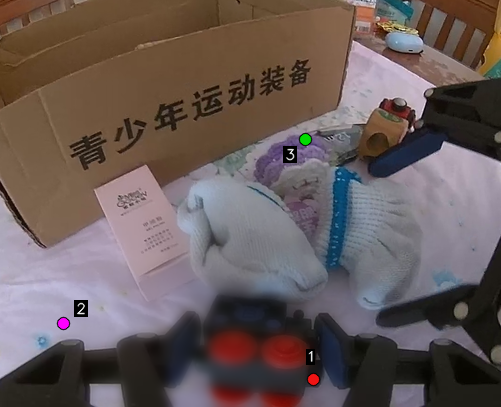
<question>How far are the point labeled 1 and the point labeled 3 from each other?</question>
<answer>approx 0.150 meters</answer>
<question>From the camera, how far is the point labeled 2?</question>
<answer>0.174 meters from the camera.</answer>
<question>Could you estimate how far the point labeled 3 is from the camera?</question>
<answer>Estimated at 0.223 meters.</answer>
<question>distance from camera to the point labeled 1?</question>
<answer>Somewhere near 0.123 meters.</answer>
